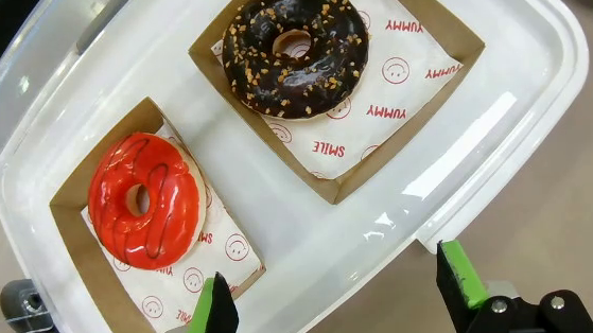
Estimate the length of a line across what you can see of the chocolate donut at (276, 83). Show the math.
Real span ≈ 8.8 cm
Opposite edges: (223, 50), (367, 50)
Span in the image = 367 − 223 = 144 px
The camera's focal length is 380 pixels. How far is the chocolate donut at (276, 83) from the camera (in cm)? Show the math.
Depth = focal length × real span / span in the image = 380 × 8.8 / 144 = 23.2 cm
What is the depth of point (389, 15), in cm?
23.6
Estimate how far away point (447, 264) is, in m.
0.119
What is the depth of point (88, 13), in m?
0.291
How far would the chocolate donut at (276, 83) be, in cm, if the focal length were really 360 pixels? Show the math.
Depth = focal length × real span / span in the image = 360 × 8.8 / 144 = 22.0 cm
